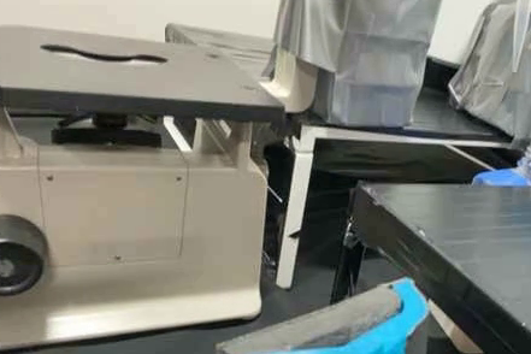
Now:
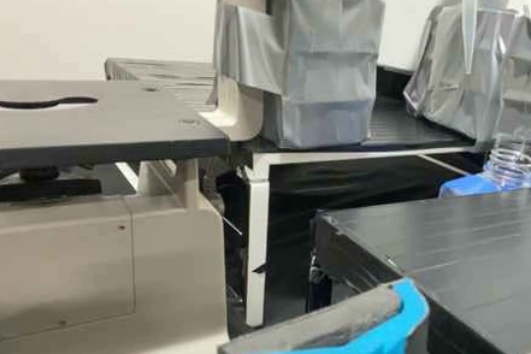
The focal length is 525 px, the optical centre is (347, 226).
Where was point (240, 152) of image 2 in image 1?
[289, 123]
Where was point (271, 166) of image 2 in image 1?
[317, 140]
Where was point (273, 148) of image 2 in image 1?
[321, 123]
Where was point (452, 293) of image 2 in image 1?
[475, 265]
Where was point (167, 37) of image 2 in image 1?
[226, 9]
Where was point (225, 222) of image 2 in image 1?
[268, 188]
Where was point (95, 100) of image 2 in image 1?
[165, 60]
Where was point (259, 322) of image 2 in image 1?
[288, 284]
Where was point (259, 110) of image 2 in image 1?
[312, 85]
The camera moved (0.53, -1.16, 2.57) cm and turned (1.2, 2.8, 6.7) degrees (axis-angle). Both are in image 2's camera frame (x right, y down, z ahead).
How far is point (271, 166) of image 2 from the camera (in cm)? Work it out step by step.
In image 1: (317, 140)
Lens distortion: small
With the camera's turn undone = (317, 140) rotated by (-1.2, -2.8, -6.7) degrees = (282, 156)
Shift in x = 282 - 271 = 11 px
Pixels from centre = 282 - 347 = -65 px
Depth = (focal length * move right - pixels from centre * move ahead) / shift = (525 * 0.53 - (-65) * 2.57) / 11 = (278.25 - (-167.05)) / 11 = 445.3 / 11 = 40.5 cm
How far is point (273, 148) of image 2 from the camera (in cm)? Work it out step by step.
In image 1: (321, 123)
Lens distortion: small
With the camera's turn undone = (321, 123) rotated by (-1.2, -2.8, -6.7) degrees = (284, 139)
Shift in x = 284 - 273 = 11 px
Pixels from centre = 284 - 347 = -63 px
Depth = (focal length * move right - pixels from centre * move ahead) / shift = (525 * 0.53 - (-63) * 2.57) / 11 = (278.25 - (-161.91)) / 11 = 440.16 / 11 = 40.0 cm
